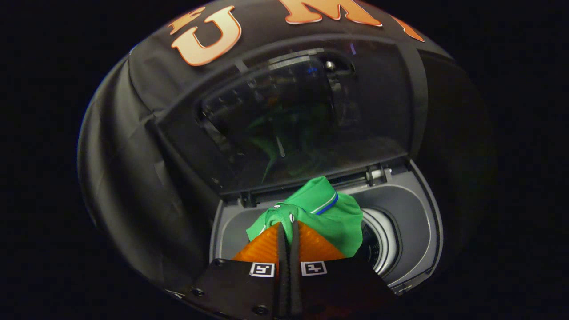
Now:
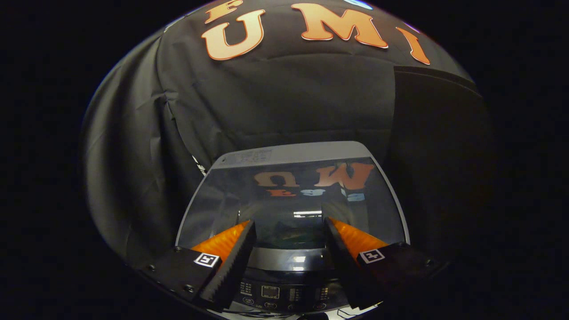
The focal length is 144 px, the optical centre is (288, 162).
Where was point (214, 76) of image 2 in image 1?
[201, 82]
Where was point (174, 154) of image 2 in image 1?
[182, 173]
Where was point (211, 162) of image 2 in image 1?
[226, 173]
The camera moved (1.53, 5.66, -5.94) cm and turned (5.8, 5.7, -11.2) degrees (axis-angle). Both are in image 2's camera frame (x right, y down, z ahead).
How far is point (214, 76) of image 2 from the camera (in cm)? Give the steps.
In image 1: (201, 82)
Lens distortion: too large to triangulate
Depth by eye ≈ 48.3 cm
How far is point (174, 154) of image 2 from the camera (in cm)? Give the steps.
In image 1: (182, 173)
Lens distortion: too large to triangulate
Depth by eye ≈ 53.7 cm
